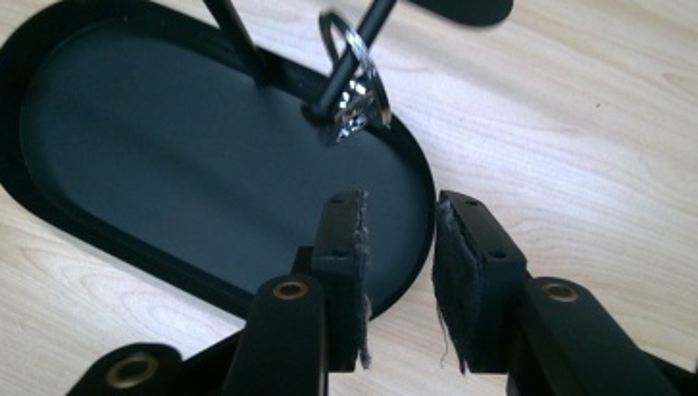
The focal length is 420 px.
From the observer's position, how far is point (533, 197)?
0.911 feet

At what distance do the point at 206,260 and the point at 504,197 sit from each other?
0.204 metres

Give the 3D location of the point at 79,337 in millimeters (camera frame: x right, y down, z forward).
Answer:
(-178, 93, 280)

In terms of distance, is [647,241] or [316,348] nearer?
[316,348]

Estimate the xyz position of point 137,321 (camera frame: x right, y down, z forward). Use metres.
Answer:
(-0.140, 0.082, 0.279)

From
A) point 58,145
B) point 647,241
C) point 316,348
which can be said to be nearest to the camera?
point 316,348

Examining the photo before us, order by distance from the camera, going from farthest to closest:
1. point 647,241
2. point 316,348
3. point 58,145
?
point 58,145 > point 647,241 > point 316,348

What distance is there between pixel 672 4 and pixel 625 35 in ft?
0.135

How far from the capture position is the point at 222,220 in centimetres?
28.4

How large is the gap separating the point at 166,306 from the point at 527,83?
0.289m

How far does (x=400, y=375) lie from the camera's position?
0.267 m

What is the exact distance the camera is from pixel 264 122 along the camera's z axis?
0.290 metres

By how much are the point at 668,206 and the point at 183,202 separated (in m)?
0.329

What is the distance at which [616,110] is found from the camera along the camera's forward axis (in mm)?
283

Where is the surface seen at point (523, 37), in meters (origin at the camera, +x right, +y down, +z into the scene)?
(0.124, -0.113, 0.292)

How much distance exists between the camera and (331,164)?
0.284 metres

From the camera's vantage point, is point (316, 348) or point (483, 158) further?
point (483, 158)

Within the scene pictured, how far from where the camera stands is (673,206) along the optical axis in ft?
0.895

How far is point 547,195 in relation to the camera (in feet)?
0.910

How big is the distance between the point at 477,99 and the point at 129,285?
268 millimetres

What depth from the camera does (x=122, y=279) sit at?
0.929 ft

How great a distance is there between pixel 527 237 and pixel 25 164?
337 mm
